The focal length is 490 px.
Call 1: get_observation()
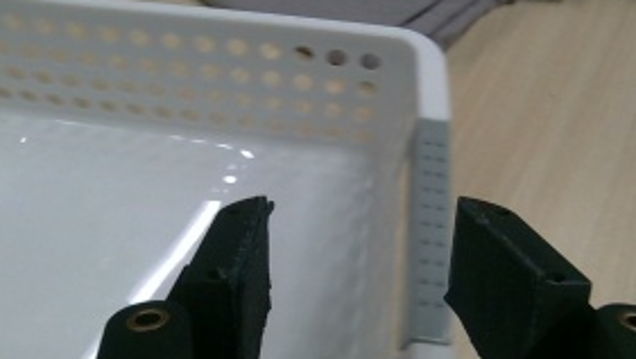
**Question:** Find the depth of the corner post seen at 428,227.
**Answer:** About 15.4 centimeters.

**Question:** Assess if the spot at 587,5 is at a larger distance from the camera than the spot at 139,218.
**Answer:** Yes.

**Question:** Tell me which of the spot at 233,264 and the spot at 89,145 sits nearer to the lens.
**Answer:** The spot at 233,264.

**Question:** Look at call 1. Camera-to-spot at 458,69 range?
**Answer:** About 30.0 centimeters.

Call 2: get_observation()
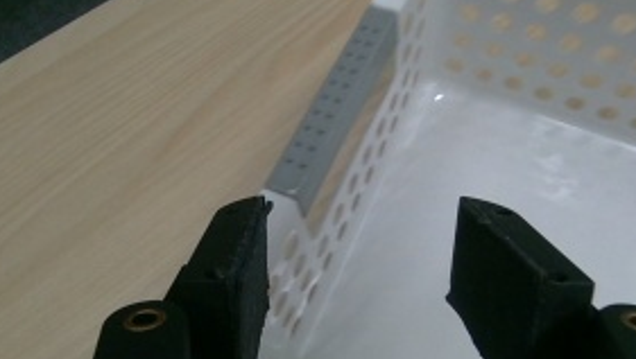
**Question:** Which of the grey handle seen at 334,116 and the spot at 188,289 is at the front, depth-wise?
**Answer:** The spot at 188,289.

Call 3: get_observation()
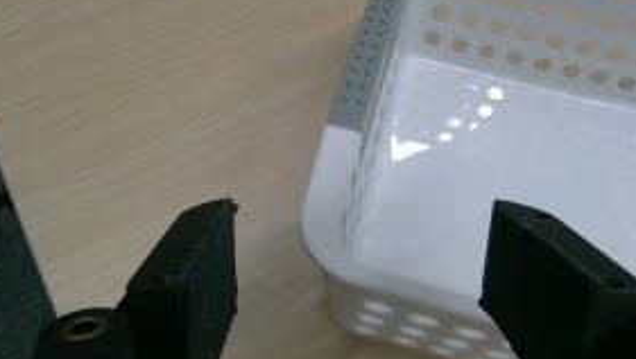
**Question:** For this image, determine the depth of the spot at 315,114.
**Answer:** About 24.4 centimeters.

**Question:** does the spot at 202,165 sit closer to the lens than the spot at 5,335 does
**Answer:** Yes.

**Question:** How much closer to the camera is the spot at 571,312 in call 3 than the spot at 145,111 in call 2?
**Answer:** 17.8 centimeters.

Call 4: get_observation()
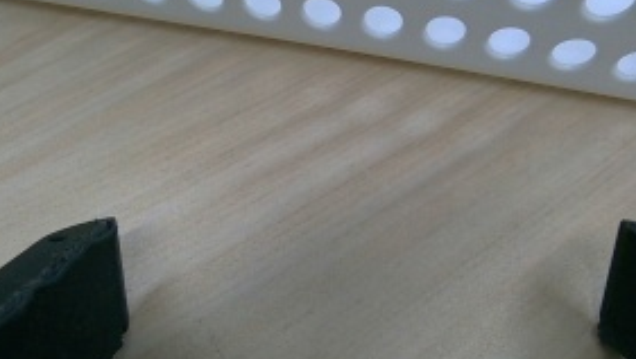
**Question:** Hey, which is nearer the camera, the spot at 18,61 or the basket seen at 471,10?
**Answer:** The basket seen at 471,10.

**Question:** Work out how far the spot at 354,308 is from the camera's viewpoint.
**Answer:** About 9.7 centimeters.

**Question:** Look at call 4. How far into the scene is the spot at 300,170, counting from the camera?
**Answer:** About 11.3 centimeters.

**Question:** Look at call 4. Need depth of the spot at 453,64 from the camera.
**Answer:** About 12.0 centimeters.

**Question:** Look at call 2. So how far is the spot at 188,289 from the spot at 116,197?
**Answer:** About 17.2 centimeters.

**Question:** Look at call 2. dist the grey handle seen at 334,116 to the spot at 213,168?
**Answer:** About 10.1 centimeters.

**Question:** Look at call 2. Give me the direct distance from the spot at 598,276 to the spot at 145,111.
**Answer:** About 22.1 centimeters.

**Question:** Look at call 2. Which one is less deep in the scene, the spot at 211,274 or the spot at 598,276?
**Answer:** The spot at 211,274.

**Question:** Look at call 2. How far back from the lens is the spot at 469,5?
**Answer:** About 20.4 centimeters.

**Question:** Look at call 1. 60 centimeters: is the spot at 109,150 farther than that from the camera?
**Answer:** No.

